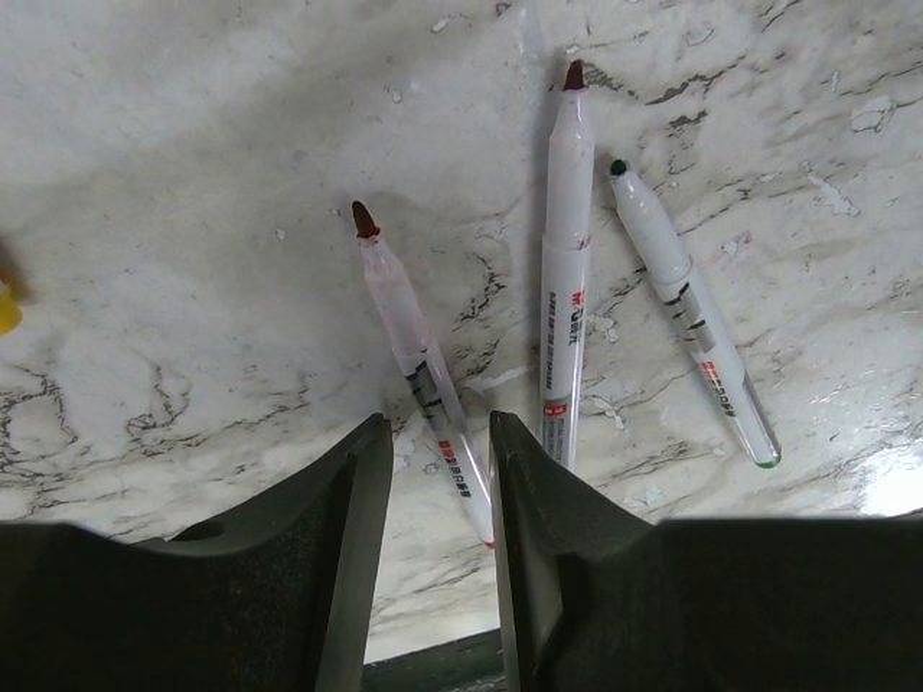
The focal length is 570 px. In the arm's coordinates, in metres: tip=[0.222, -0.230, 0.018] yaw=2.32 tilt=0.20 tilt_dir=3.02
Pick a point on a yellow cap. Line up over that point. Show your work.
Yellow cap: at (10, 316)
Going straight down, the gripper lands at: (439, 423)
Error right in the picture: about -0.080 m
Error up in the picture: about 0.049 m
Picture right, in the arm's axes = (cos(yaw), sin(yaw)) = (cos(2.32), sin(2.32)) = (-0.681, 0.732)
Picture up, in the arm's axes = (-sin(yaw), cos(yaw)) = (-0.732, -0.681)
Move = error right * picture right + error up * picture up = -0.080 * (-0.681, 0.732) + 0.049 * (-0.732, -0.681) = (0.019, -0.092) m
Target = tip + move = (0.222, -0.230) + (0.019, -0.092) = (0.241, -0.322) m
Distance to move = sqrt(0.019^2 + (-0.092)^2) = 0.094 m
Lined up before the move (within 0.02 m)? 0.094 >= 0.02, so no
